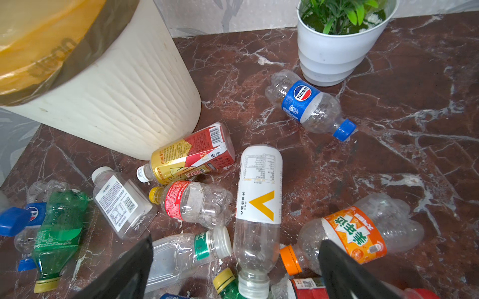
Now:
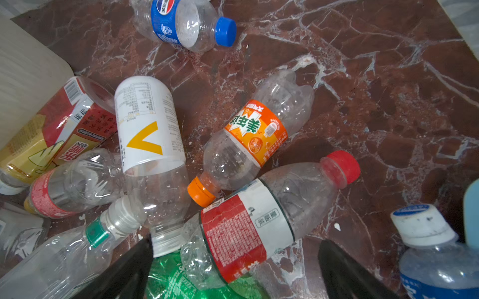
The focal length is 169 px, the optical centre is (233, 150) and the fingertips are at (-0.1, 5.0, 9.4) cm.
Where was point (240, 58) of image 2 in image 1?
[345, 150]
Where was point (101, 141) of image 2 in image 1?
[212, 170]
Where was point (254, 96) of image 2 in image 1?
[362, 207]
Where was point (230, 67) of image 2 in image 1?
[334, 153]
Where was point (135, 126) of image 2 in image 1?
[259, 189]
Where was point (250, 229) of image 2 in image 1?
out of view
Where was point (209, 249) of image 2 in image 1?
out of view
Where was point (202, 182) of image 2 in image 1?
[296, 255]
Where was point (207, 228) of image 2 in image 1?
out of view
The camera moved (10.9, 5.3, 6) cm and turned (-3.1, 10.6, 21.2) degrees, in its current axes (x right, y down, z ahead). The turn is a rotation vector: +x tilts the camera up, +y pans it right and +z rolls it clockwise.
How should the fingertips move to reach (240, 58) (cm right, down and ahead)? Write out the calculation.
Match in image 1: (345, 150)
Lens distortion: small
With the camera's turn undone = (345, 150) rotated by (3.1, -10.6, -21.2) degrees = (297, 110)
Shift in x = 297 - 240 = 57 px
Pixels from centre = 297 - 233 = 64 px
Depth = (focal length * move right - pixels from centre * move ahead) / shift = (169 * 10.9 - 64 * 6) / 57 = (1842.1 - 384) / 57 = 1458.1 / 57 = 25.6 cm
Right of the camera: about 1.0 cm
Down from the camera: about -13.1 cm
Offset = (right, down, depth) - fingertips = (1.0, -13.1, 25.6) - (-0.1, 5.0, 9.4) = (1.1, -18.1, 16.2) cm
Between the fingers? no
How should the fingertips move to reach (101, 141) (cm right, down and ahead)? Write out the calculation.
Match in image 1: (212, 170)
Lens distortion: small
With the camera's turn undone = (212, 170) rotated by (3.1, -10.6, -21.2) degrees = (187, 174)
Shift in x = 187 - 101 = 86 px
Pixels from centre = 187 - 233 = -46 px
Depth = (focal length * move right - pixels from centre * move ahead) / shift = (169 * 10.9 - (-46) * 6) / 86 = (1842.1 - (-276)) / 86 = 2118.1 / 86 = 24.6 cm
Right of the camera = (x - centre x) * depth / focal length = (101 - 233) * 24.6 / 169 = -19.2 cm
Down from the camera = (y - centre y) * depth / focal length = (141 - 150) * 24.6 / 169 = -1.3 cm
Offset = (right, down, depth) - fingertips = (-19.2, -1.3, 24.6) - (-0.1, 5.0, 9.4) = (-19.1, -6.3, 15.2) cm
Between the fingers? no
